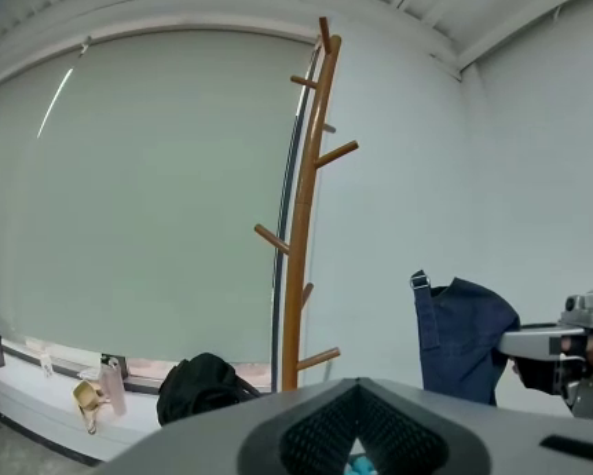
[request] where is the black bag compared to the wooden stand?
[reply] the black bag is next to the wooden stand, on its left.
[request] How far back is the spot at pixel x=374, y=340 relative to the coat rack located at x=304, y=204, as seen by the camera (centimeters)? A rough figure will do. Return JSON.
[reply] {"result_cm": 41}
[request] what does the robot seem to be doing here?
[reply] hanging up a dark blue apron-like cloth
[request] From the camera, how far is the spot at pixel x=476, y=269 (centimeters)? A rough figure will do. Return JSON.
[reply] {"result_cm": 77}
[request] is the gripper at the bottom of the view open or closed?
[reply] it looks closed, with its fingers close together.
